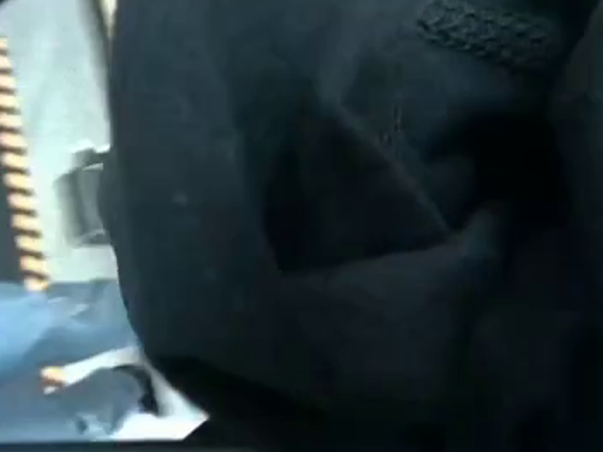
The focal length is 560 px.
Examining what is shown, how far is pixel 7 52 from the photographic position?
1647 mm

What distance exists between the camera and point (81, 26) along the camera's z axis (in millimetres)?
1513

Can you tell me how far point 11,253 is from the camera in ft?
5.334

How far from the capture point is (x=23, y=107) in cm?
161.2

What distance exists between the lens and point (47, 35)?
157.5 centimetres

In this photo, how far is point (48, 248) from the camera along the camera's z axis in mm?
1553

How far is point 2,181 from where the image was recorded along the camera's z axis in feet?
5.394
